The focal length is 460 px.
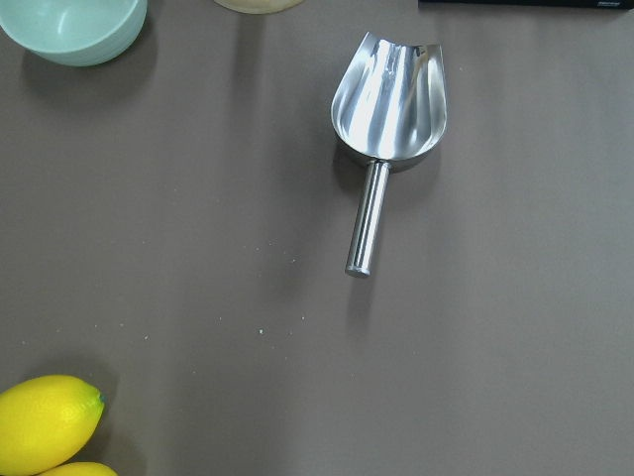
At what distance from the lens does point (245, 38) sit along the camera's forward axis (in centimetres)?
45.0

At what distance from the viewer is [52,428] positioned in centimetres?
32.2

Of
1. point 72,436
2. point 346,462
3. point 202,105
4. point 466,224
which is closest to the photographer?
point 72,436

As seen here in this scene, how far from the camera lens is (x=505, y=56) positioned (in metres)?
0.434

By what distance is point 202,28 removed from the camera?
45.4 cm

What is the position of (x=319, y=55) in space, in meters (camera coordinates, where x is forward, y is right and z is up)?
(0.442, 0.001, 0.175)

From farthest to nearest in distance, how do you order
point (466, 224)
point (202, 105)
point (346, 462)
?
point (202, 105) → point (466, 224) → point (346, 462)

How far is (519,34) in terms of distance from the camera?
43.9 cm

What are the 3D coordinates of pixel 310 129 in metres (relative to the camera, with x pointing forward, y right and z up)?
(0.425, -0.007, 0.099)

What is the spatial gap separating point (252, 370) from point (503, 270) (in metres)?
0.227

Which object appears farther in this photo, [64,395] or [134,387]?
[134,387]

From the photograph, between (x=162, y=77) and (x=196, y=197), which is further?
(x=162, y=77)

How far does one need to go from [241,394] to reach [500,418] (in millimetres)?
208

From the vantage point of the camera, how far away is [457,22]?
1.460 ft

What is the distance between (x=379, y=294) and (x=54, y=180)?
314 mm

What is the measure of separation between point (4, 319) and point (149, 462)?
0.580 ft

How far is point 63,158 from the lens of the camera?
42.7 cm

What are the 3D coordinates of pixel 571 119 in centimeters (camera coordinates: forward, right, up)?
(41.7, 23.0, 10.7)

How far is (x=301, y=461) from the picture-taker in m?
0.360

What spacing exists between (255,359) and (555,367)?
0.244 metres

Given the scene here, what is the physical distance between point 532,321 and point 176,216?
31.8 centimetres

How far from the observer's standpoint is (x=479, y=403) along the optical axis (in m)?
0.365
